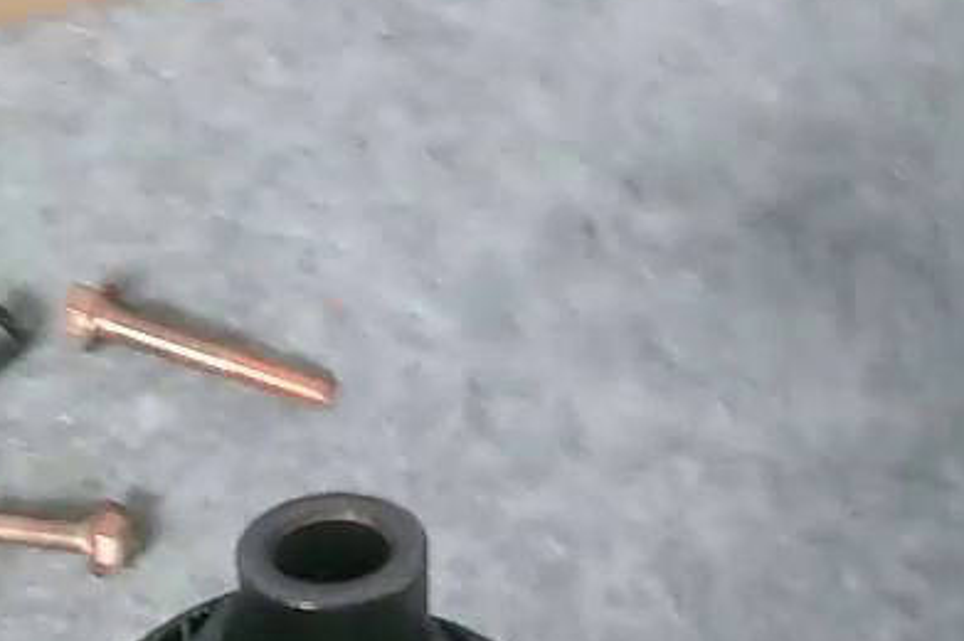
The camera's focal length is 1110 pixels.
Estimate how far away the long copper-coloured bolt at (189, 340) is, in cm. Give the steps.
Actual span ≈ 7.2 cm
Edge pixels: (67, 310), (327, 375)
Span in the image = sqrt((327 - 67)^2 + (375 - 310)^2) = 268 px
Depth = focal length * actual span / span in the image = 1110 * 7.2 / 268 = 29.8 cm
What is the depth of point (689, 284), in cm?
30.0
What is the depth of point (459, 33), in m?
0.31
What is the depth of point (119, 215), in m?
0.32
